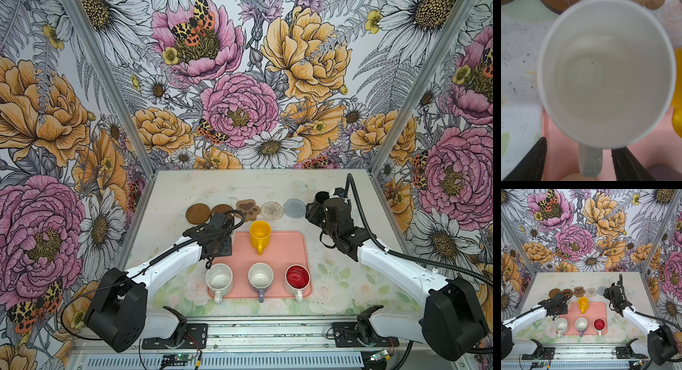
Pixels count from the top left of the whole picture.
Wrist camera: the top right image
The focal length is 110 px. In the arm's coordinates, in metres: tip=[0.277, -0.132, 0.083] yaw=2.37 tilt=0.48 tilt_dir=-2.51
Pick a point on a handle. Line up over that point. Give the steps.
Handle: at (590, 162)
Going straight down, the gripper lands at: (578, 144)
Error right in the image ~ 0.006 m
Error up in the image ~ 0.000 m
Image right, in the arm's axes = (cos(yaw), sin(yaw)) = (cos(2.37), sin(2.37)) = (-0.717, 0.697)
Image up, in the arm's axes = (-sin(yaw), cos(yaw)) = (-0.697, -0.717)
Move = error right * image right + error up * image up = 0.006 * (-0.717, 0.697) + 0.000 * (-0.697, -0.717) = (-0.004, 0.004) m
New position = tip + move = (0.277, -0.132) + (-0.004, 0.004) = (0.273, -0.128) m
Distance to move = sqrt((-0.004)**2 + 0.004**2) = 0.006 m
Lined up before moving (within 0.02 m)? 0.006 < 0.02, so yes
